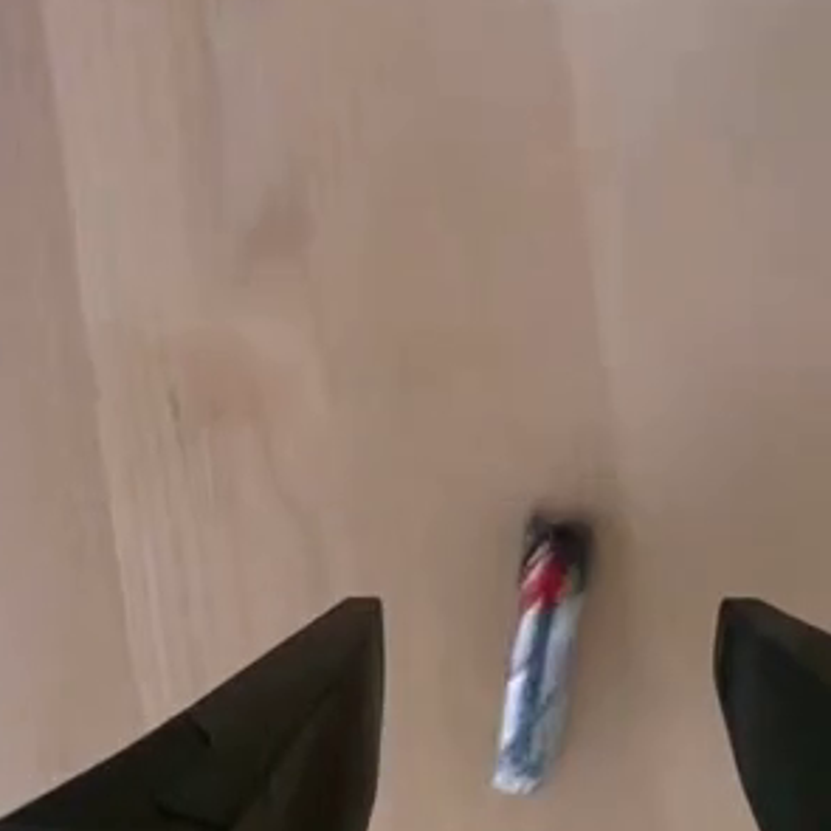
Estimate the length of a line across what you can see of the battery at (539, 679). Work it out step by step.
Real size ≈ 4.3 cm
Edges: (525, 792), (561, 518)
Size in pixels = sqrt((561 - 525)^2 + (792 - 518)^2) = 276 px
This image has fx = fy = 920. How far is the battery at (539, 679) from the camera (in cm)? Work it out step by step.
Depth = focal length * real size / size in pixels = 920 * 4.3 / 276 = 14.3 cm
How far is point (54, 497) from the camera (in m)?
0.171
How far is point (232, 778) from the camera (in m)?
0.062
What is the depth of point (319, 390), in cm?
15.4
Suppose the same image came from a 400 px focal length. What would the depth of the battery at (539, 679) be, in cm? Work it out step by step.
Depth = focal length * real size / size in pixels = 400 * 4.3 / 276 = 6.2 cm
